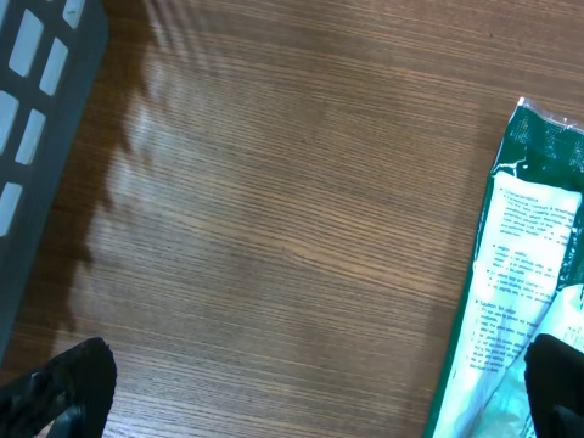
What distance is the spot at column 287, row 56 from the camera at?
~25.1 centimetres
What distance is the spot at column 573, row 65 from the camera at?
~24.1 centimetres
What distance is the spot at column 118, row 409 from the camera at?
~23.9 centimetres
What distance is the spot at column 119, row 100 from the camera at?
~25.4 centimetres
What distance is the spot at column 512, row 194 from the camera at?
~22.4 centimetres
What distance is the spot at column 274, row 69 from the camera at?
~25.0 centimetres
